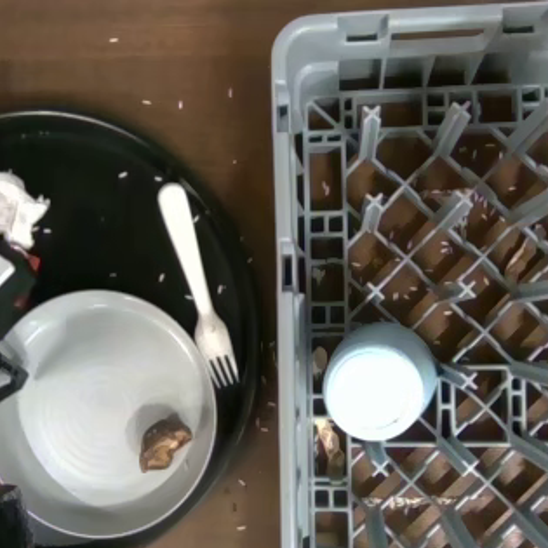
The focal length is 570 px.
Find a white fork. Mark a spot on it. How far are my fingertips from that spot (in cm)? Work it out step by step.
Where the fingertips would meet: at (282, 519), depth ≈ 9.5 cm
White fork: at (213, 338), depth ≈ 42.2 cm
Ahead = object depth − fingertip depth = 42.2 − 9.5 = 32.7 cm
Right of the fingertips ≈ -5.3 cm
Down from the fingertips ≈ -1.5 cm
Total distance = √(ahead² + right² + down²) = √(32.7² + (-5.3)² + (-1.5)²) = 33.2 cm
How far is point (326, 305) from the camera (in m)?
0.414
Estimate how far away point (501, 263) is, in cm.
41.7
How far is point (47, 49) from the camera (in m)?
0.459
